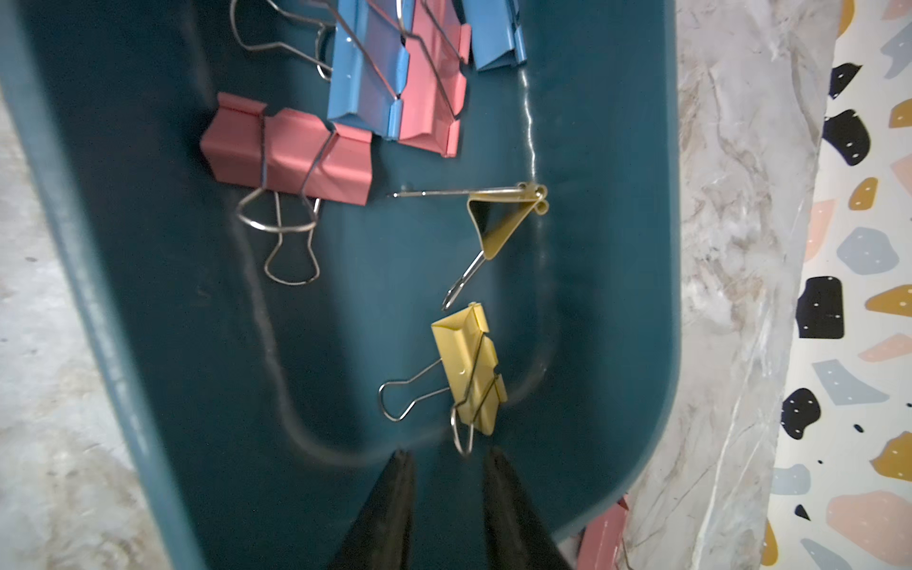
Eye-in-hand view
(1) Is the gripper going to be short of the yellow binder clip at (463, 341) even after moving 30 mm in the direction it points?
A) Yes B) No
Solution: A) Yes
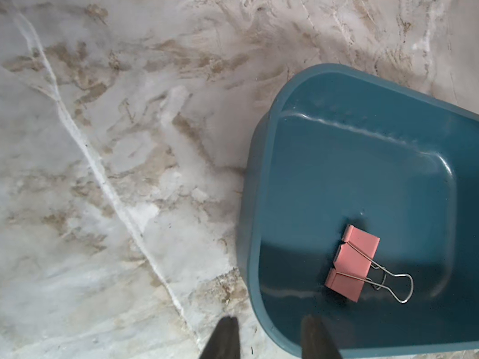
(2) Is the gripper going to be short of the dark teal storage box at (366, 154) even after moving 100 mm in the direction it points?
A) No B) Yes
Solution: B) Yes
